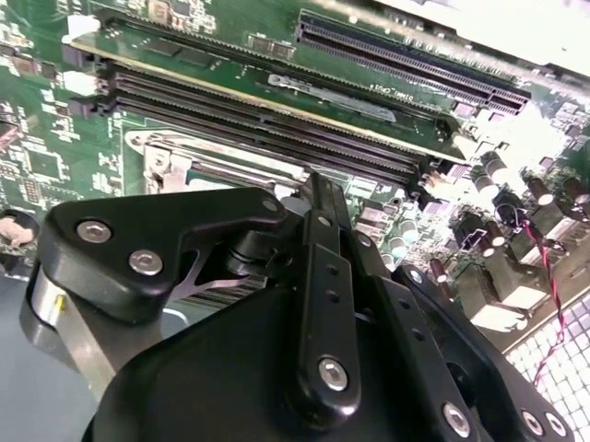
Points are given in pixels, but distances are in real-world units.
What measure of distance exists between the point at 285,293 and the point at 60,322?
0.047m

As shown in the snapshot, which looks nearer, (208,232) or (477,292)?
(208,232)

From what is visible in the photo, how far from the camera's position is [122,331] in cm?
6.9

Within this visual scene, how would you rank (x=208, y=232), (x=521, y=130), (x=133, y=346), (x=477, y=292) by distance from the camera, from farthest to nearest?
(x=477, y=292) → (x=521, y=130) → (x=208, y=232) → (x=133, y=346)

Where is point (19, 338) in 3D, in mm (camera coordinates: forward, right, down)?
(204, -154, 67)

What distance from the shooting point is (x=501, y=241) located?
17.7cm

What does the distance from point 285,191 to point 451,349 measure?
100 millimetres

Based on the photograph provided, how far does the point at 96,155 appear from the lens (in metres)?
0.173

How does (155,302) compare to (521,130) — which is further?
(521,130)

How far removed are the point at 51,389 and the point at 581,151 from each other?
28.2 cm

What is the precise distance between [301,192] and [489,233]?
3.92 inches

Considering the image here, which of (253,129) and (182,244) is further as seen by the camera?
(253,129)

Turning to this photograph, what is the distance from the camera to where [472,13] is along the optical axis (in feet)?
0.213

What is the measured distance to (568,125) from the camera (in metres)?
0.149

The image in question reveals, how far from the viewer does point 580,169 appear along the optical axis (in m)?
0.161

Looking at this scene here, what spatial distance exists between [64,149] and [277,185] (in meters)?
0.103

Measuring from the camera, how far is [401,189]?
0.175 m

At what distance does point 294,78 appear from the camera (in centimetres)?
13.5

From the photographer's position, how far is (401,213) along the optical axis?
0.184 m

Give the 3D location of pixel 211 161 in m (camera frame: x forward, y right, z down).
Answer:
(0.167, -0.037, -0.026)

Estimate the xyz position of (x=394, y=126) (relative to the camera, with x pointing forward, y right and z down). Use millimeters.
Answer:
(129, 35, -33)

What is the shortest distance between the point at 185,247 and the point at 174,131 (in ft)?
0.298

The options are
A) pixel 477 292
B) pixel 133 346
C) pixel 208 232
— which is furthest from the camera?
pixel 477 292
